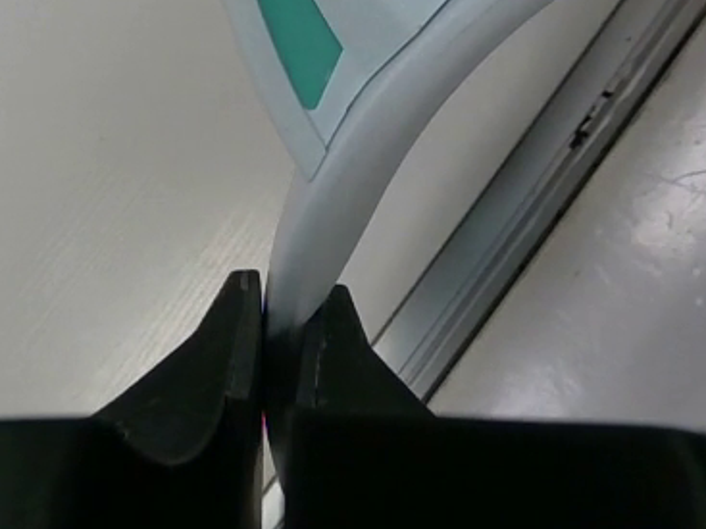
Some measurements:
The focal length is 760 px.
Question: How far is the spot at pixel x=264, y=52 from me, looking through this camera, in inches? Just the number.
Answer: 4.3

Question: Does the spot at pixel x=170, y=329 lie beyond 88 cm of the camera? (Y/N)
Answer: N

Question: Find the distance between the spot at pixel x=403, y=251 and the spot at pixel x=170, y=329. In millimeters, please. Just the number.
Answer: 133

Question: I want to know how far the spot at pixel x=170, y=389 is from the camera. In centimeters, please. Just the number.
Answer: 8.8

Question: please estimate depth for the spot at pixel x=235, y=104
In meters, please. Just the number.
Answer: 0.410

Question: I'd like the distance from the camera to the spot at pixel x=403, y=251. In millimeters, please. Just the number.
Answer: 412

